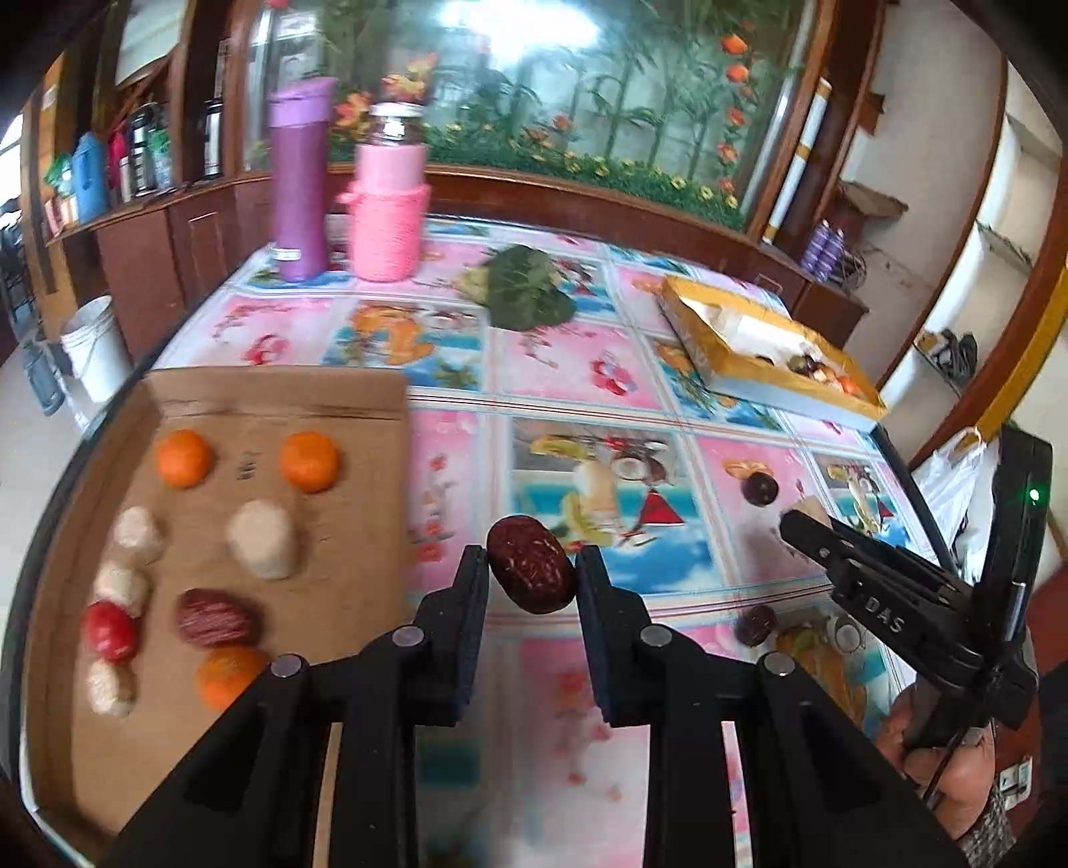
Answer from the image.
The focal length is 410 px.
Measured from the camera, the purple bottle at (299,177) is 28.5 centimeters away.
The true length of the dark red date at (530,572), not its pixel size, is 3.4 centimeters.
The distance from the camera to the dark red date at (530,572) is 11.8 centimeters.
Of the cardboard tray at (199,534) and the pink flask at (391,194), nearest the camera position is the cardboard tray.
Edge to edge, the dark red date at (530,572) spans 2.3 centimeters.
